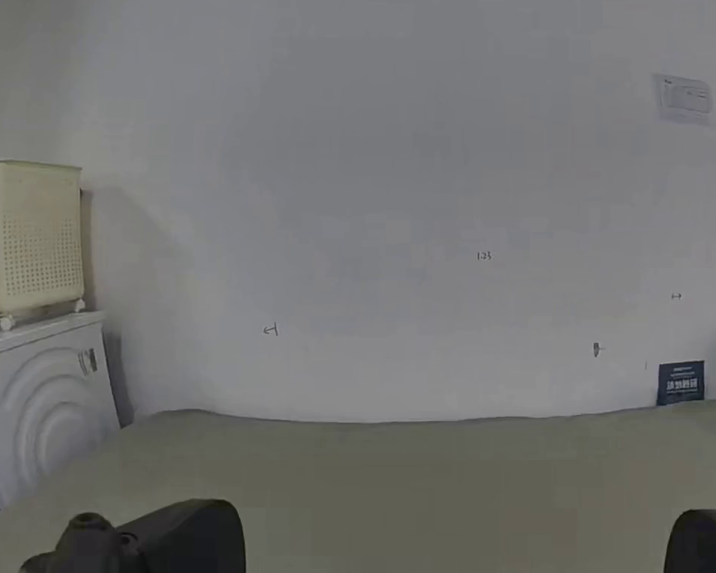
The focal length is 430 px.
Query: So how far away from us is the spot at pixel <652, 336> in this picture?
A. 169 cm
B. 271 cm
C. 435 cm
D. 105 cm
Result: D.
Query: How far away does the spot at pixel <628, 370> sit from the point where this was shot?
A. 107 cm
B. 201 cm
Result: A.
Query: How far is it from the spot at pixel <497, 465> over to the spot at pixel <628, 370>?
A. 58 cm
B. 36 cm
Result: A.
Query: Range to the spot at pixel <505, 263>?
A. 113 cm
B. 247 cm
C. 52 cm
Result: A.
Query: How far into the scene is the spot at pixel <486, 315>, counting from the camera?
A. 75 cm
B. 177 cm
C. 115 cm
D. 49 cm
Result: C.
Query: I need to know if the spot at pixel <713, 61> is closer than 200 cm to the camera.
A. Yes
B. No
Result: A.
